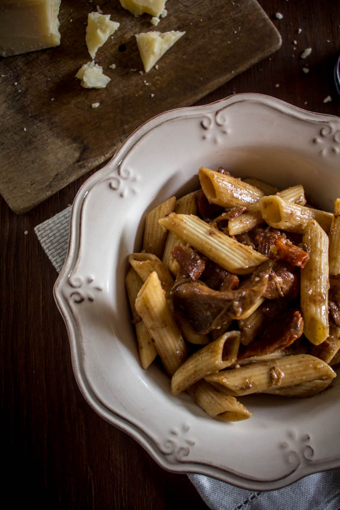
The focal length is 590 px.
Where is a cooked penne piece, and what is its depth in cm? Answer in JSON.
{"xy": [271, 374], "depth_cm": 23.3}
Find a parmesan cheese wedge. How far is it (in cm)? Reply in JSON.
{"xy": [155, 45], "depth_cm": 32.1}
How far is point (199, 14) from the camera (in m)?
0.335
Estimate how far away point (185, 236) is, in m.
0.242
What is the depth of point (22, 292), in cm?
31.1
